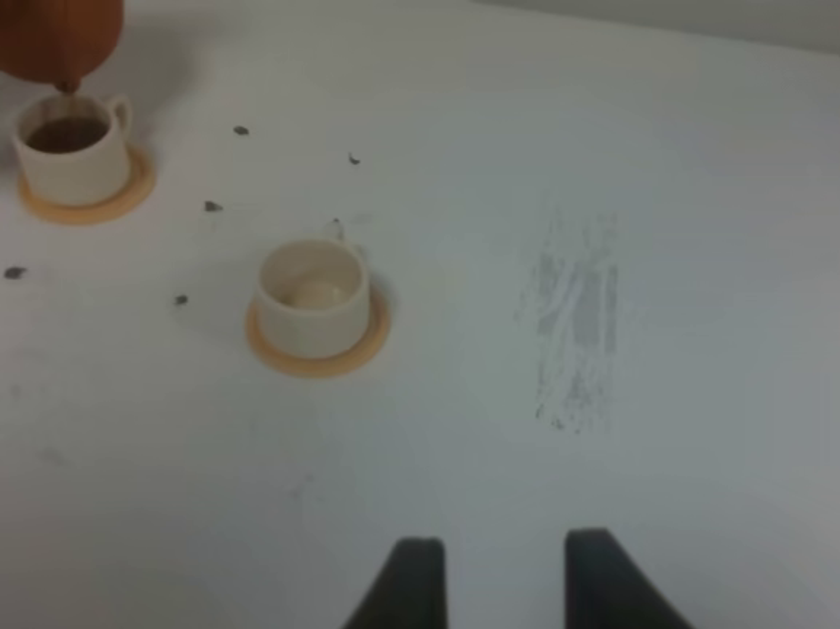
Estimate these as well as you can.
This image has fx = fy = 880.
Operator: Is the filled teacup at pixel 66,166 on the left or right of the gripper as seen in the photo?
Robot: left
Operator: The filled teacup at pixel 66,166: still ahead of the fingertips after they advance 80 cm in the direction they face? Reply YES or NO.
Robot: NO
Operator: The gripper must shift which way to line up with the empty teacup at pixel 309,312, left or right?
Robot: left
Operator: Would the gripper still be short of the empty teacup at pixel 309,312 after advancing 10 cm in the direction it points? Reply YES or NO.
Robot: YES
